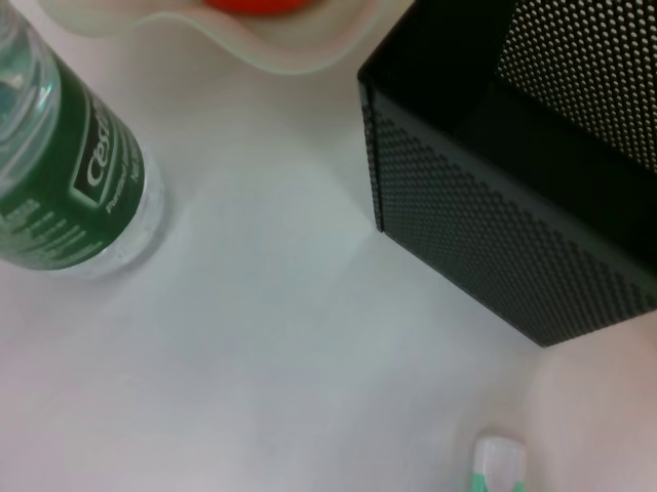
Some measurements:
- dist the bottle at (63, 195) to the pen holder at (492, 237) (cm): 11.2
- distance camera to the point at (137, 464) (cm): 21.1
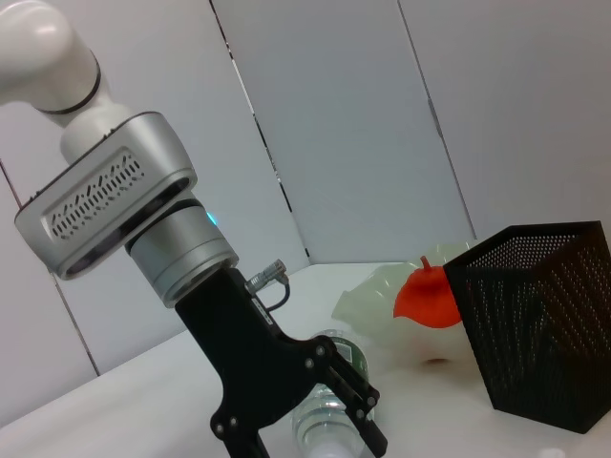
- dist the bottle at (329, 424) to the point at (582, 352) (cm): 18.0
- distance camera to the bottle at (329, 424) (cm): 42.3
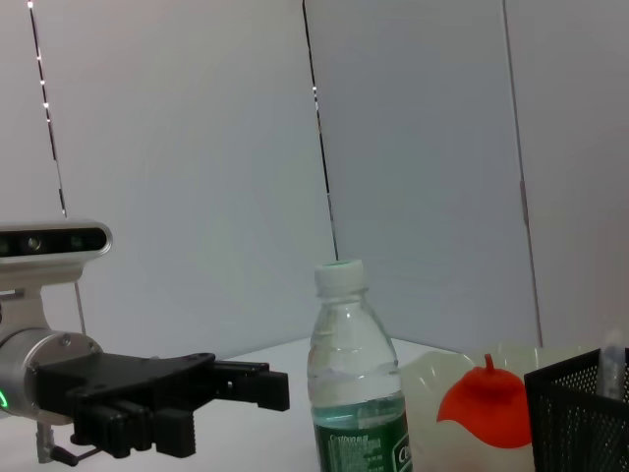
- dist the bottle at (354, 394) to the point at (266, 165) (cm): 63.0
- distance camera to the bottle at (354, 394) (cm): 35.7
